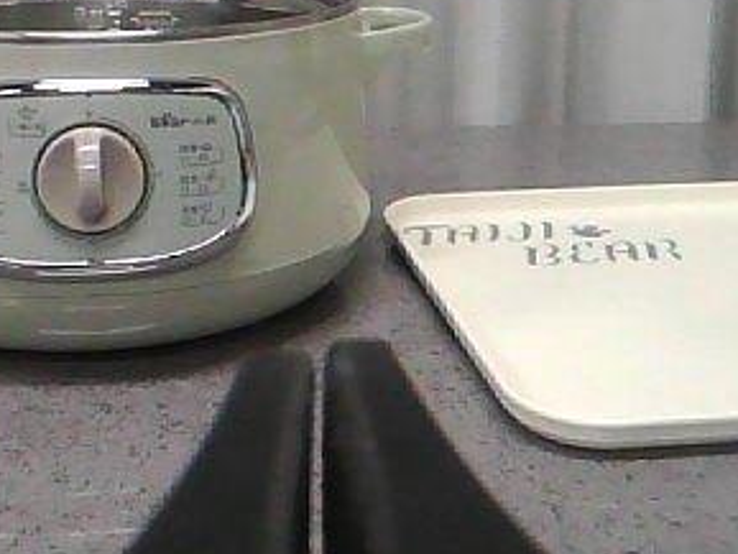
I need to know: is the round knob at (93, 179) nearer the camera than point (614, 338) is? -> yes
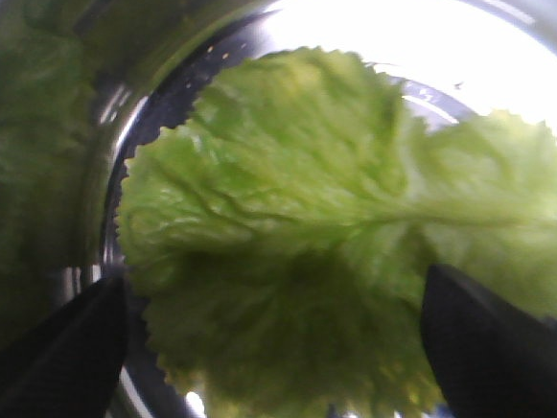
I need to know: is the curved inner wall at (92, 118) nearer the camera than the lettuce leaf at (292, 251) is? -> no
